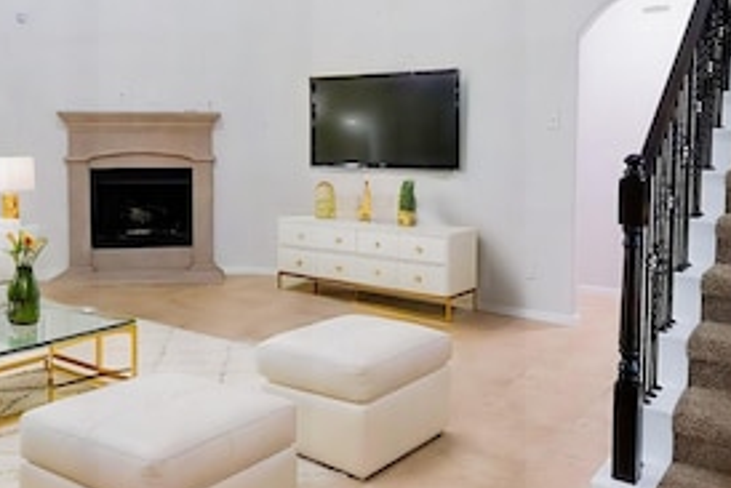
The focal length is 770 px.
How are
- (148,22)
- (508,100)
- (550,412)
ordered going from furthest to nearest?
(148,22) → (508,100) → (550,412)

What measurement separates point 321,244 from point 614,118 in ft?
8.06

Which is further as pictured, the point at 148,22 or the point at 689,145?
the point at 148,22

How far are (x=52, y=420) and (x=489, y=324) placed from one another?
3541 millimetres

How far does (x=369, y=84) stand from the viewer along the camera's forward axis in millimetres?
5948

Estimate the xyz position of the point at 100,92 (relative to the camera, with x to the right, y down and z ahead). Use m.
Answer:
(-2.27, -1.31, 6.33)

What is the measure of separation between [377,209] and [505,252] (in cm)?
111

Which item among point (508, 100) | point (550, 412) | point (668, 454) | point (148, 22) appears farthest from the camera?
point (148, 22)

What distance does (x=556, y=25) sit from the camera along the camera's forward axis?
5.14 metres

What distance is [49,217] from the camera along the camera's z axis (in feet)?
20.4

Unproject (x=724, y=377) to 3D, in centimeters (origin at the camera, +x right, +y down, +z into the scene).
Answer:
(119, 43, 270)

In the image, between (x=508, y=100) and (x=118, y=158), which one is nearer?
(x=508, y=100)

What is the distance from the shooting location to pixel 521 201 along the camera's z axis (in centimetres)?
543

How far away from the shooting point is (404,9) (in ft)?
18.9

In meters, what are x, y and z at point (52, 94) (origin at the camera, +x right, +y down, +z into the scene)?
(-2.61, -1.25, 6.12)

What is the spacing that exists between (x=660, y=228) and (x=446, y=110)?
9.92ft

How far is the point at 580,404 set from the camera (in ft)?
12.4

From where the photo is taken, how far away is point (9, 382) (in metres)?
3.67

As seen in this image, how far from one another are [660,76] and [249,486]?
4.75m

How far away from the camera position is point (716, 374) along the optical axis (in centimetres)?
271

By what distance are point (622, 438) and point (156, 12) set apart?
533 cm

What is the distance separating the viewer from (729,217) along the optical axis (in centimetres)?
308
